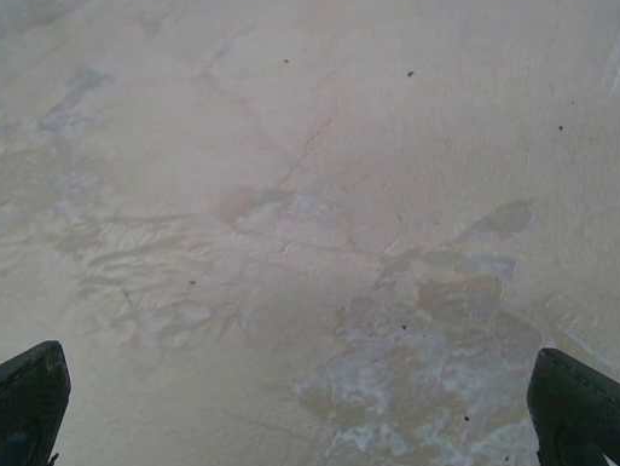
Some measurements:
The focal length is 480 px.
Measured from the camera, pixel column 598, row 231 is one hundred eighty-two millimetres away.
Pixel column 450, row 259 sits one hundred eighty-two millimetres from the camera.
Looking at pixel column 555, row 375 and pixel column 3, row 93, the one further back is pixel column 3, row 93.
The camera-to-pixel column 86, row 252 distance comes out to two hundred two millimetres.
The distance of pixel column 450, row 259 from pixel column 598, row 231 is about fifty-seven millimetres.
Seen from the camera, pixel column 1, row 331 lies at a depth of one hundred eighty-four millimetres.
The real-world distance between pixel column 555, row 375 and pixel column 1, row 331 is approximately one hundred ninety-two millimetres.
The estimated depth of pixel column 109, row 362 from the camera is one hundred seventy-one millimetres.
